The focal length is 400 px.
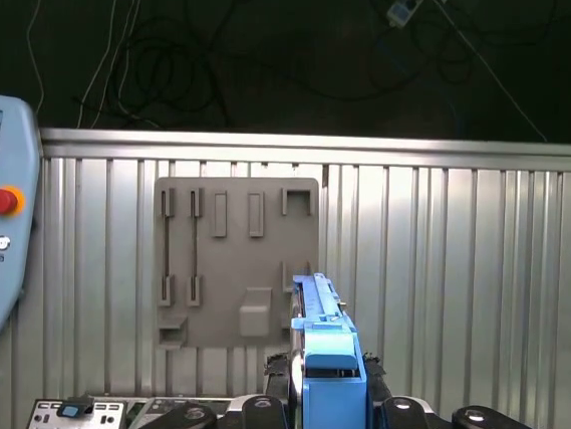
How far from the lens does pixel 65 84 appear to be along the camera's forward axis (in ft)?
4.37

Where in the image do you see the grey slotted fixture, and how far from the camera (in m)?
(240, 261), 0.507 m

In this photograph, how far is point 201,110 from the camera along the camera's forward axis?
1.33 meters

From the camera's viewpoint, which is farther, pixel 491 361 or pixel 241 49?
pixel 241 49

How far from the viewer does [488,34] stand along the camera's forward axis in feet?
4.34

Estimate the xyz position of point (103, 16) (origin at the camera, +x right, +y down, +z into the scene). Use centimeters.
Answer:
(-60.1, -65.5, 132.7)

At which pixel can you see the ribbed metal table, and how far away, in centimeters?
(476, 277), 52.2 centimeters

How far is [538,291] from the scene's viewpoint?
20.60 inches

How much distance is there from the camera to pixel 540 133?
1336 mm

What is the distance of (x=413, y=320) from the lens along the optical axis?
521mm

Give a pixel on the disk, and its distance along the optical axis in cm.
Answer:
(320, 311), 17.7 cm

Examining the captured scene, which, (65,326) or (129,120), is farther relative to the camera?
(129,120)

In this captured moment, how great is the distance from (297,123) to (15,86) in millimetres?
946

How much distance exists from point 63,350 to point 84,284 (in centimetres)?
9.0

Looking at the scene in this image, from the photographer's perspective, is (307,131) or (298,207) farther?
(307,131)

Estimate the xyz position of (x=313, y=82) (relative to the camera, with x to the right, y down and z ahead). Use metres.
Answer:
(0.095, -0.438, 1.327)

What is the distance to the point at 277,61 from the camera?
52.05 inches

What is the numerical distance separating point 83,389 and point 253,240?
0.30m

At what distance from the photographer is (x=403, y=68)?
1327mm

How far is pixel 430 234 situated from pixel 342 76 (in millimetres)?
941
